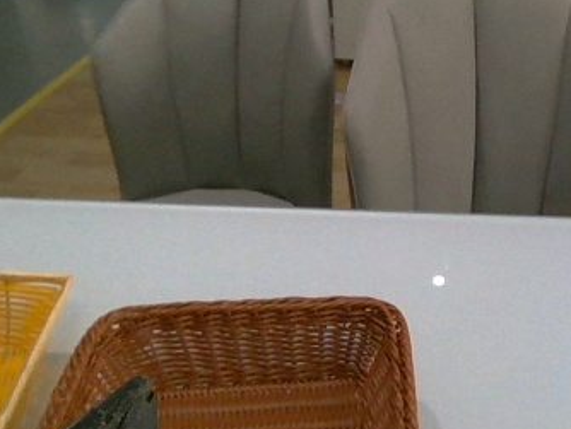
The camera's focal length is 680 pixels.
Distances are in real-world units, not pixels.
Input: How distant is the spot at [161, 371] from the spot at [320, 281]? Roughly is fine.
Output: roughly 20 cm
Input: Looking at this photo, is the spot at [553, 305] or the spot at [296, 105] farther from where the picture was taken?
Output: the spot at [296, 105]
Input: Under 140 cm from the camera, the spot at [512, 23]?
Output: yes
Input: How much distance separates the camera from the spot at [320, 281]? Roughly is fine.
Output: roughly 69 cm
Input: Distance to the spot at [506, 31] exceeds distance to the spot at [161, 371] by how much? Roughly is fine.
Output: roughly 43 cm
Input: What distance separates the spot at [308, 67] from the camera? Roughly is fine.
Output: roughly 117 cm
